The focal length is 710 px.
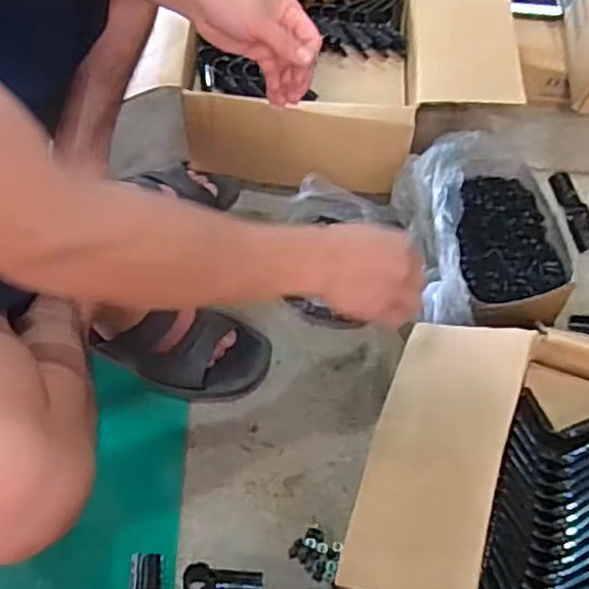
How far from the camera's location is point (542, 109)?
104.0cm

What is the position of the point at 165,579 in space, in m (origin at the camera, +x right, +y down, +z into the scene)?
(-0.135, 0.296, 0.741)

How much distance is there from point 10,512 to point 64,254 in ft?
0.535

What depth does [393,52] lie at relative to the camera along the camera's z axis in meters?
1.028

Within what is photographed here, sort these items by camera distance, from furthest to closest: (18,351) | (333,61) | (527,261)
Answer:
(333,61) > (527,261) > (18,351)

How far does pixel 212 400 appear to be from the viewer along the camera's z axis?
84.9 cm

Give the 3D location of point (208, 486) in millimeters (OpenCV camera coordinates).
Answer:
(-98, 216, 802)

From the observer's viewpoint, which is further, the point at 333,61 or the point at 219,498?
the point at 333,61

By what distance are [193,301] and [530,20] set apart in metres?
0.739

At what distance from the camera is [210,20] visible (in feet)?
2.329

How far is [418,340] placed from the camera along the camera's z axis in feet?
2.543

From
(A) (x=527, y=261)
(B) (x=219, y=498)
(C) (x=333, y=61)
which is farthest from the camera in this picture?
(C) (x=333, y=61)

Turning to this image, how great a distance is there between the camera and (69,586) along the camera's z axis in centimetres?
73.6

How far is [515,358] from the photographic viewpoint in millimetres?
732

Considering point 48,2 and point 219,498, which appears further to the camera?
point 219,498

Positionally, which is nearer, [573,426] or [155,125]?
[573,426]

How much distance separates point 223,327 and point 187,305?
0.321 m

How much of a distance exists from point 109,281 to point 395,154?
56.2 centimetres

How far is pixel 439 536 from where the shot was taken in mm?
665

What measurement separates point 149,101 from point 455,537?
0.741m

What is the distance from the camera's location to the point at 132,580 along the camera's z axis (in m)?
0.734

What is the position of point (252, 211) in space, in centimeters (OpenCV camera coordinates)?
(-6.1, -11.9, 101.1)
